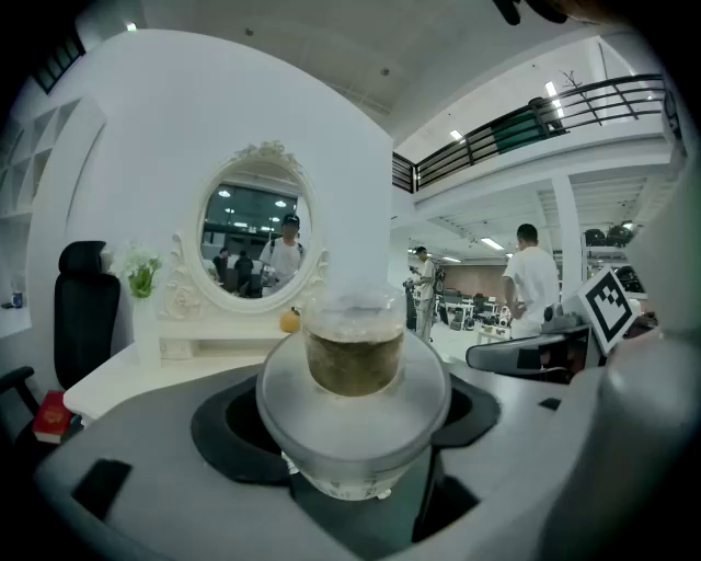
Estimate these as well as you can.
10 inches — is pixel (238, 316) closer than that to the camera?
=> No
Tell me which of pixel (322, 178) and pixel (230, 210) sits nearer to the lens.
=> pixel (230, 210)
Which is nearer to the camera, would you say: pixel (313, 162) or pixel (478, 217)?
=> pixel (313, 162)
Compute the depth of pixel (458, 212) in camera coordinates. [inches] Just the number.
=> 110.8
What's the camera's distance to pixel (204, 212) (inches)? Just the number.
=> 18.9
